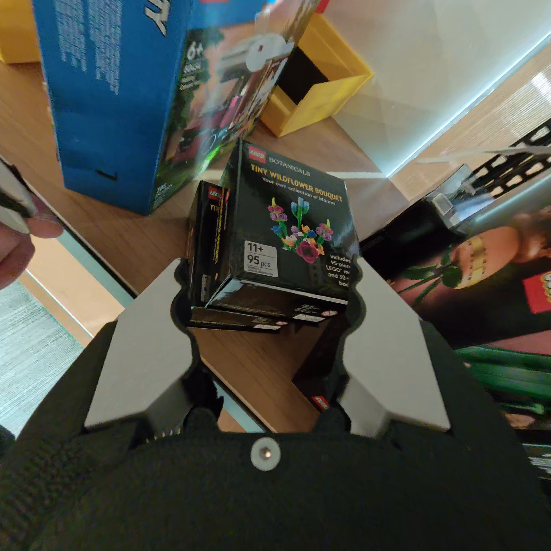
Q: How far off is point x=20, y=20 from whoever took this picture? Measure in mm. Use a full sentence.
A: Seen from the camera, point x=20, y=20 lies at a depth of 242 millimetres.
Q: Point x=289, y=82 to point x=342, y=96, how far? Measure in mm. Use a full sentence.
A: Point x=289, y=82 and point x=342, y=96 are 114 millimetres apart.
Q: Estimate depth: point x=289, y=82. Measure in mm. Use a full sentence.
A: From the lens, point x=289, y=82 is about 522 millimetres away.
